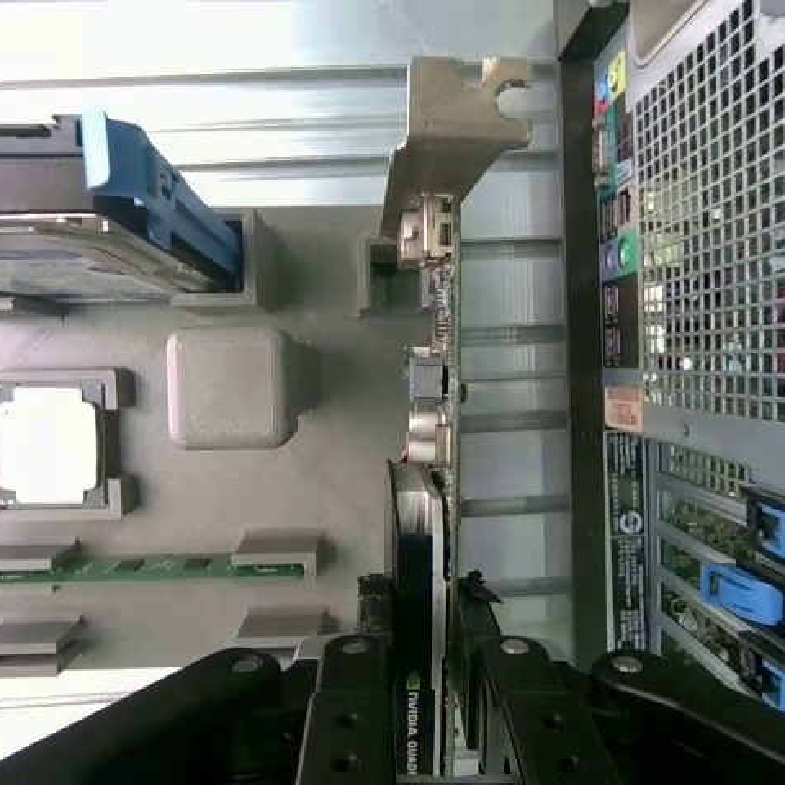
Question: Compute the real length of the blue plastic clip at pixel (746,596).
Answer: Approximately 24 millimetres

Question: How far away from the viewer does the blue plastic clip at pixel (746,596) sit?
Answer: Approximately 169 millimetres

